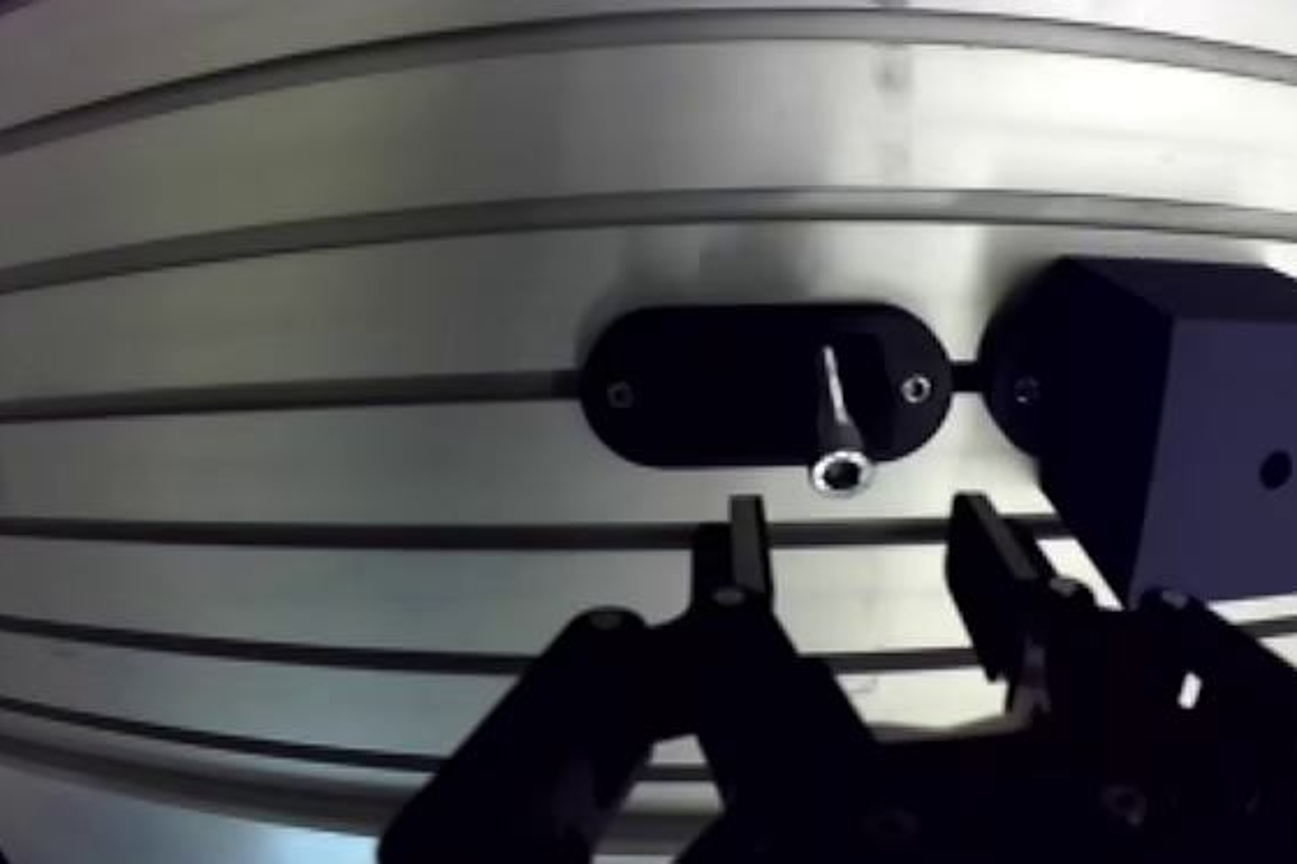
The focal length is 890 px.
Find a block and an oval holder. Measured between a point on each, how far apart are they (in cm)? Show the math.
Block: pixel (1210, 441), depth ~ 18.3 cm
Oval holder: pixel (679, 390), depth ~ 23.9 cm
Difference in the image plane ~ 12.5 cm
Depth difference = 23.9 - 18.3 = 5.6 cm
Distance = sqrt(difference in the image plane**2 + depth difference**2) = sqrt(12.5**2 + 5.6**2) = 13.7 cm
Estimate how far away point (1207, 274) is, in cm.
21.7
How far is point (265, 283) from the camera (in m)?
0.247
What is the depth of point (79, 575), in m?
0.291
